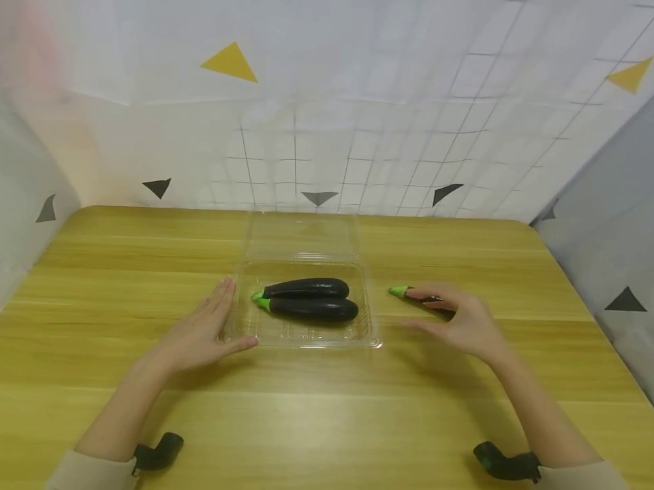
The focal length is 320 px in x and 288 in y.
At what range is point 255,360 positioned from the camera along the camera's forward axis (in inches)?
18.94

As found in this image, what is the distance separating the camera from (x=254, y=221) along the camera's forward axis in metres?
0.683

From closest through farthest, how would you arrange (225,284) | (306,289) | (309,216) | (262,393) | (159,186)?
(262,393) < (225,284) < (306,289) < (159,186) < (309,216)

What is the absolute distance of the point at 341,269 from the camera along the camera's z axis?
58.0 cm

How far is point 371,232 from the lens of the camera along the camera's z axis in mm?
703

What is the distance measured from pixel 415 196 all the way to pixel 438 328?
36.3cm

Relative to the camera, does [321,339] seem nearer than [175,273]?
Yes

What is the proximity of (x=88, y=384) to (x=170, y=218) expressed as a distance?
1.255 feet

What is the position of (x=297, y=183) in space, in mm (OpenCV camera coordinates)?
(-59, -136, 644)

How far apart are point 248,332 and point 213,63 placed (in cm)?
42.8

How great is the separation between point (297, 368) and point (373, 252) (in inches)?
11.72

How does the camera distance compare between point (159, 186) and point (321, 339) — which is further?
point (159, 186)

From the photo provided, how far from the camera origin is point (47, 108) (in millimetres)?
457

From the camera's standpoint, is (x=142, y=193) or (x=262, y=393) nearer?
(x=262, y=393)

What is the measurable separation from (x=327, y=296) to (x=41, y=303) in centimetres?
48.2

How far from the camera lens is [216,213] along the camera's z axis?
0.715 metres

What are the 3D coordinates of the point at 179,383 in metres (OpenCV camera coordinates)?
(-0.211, 0.218, 0.443)

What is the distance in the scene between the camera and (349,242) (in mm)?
672

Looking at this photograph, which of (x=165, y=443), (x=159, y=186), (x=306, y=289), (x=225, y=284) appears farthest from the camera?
(x=159, y=186)

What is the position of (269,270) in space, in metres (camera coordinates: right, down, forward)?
(-0.105, 0.051, 0.580)

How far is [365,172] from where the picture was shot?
2.073ft

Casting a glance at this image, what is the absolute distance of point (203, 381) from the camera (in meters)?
0.449

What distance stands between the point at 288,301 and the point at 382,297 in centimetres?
16.9
